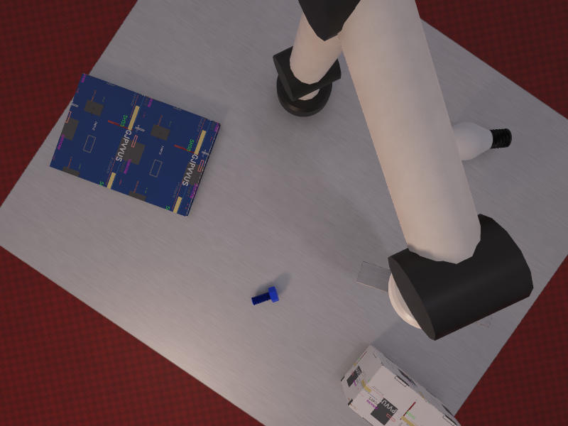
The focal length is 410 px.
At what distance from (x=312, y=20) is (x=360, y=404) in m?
0.449

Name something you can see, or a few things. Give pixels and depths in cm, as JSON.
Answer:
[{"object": "bulb", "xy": [478, 139], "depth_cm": 52.8}, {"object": "bolt", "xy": [266, 297], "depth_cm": 57.1}, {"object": "book", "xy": [135, 145], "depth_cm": 56.7}]

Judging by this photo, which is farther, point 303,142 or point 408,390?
point 303,142

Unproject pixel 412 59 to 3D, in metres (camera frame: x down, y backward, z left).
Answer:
(-0.079, -0.210, -0.066)

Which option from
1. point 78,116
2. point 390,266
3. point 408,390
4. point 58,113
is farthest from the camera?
point 58,113

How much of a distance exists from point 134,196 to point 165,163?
0.063m

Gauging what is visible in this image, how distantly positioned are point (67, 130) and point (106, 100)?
2.69 inches

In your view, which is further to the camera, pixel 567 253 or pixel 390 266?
pixel 567 253

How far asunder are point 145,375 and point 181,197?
2.905 feet

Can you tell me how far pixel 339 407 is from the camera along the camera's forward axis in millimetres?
586

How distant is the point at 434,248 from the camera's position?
23.2 centimetres

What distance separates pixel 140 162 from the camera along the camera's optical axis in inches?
22.34

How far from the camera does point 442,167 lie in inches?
8.68

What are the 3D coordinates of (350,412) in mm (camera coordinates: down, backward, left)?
(287, -586, -95)

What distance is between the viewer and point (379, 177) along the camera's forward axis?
580mm

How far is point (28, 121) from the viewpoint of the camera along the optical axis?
4.017 ft

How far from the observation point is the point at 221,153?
22.86 inches

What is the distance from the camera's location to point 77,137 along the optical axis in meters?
0.568
